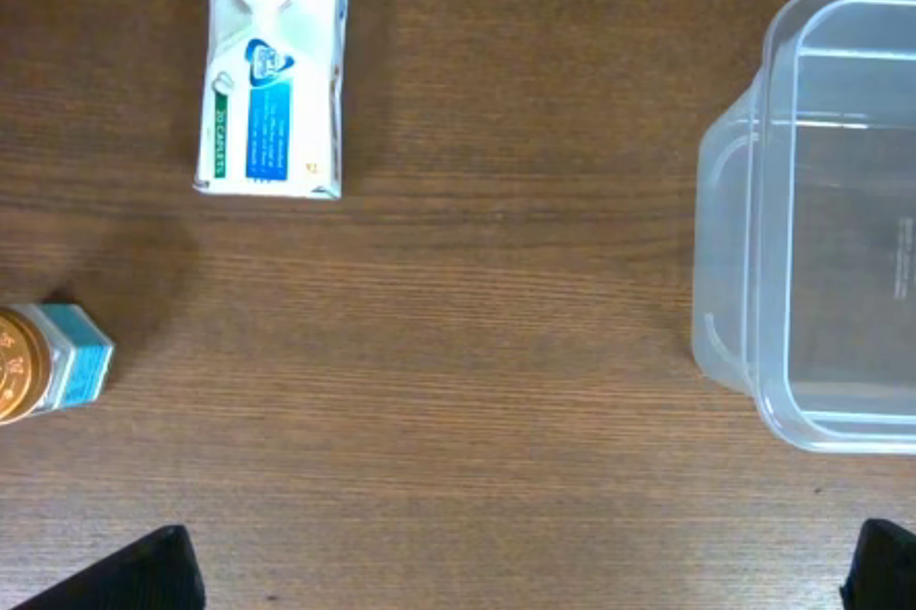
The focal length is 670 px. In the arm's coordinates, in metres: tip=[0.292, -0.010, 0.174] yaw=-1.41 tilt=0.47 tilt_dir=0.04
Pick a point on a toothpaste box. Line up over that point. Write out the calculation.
Toothpaste box: pixel (269, 143)
Where the gripper would land: (501, 408)
Gap right in the picture ≈ -0.085 m
Gap up in the picture ≈ 0.098 m
Picture right, in the arm's axes = (cos(yaw), sin(yaw)) = (cos(-1.41), sin(-1.41)) = (0.160, -0.987)
Picture up, in the arm's axes = (-sin(yaw), cos(yaw)) = (0.987, 0.160)
Move = gap right * picture right + gap up * picture up = -0.085 * (0.160, -0.987) + 0.098 * (0.987, 0.160) = (0.083, 0.100) m
Goal = tip + move = (0.292, -0.010) + (0.083, 0.100) = (0.375, 0.090) m
Length of the move = sqrt(0.083^2 + 0.100^2) = 0.130 m
Lined up before the move (within 0.02 m)? 0.130 >= 0.02, so no
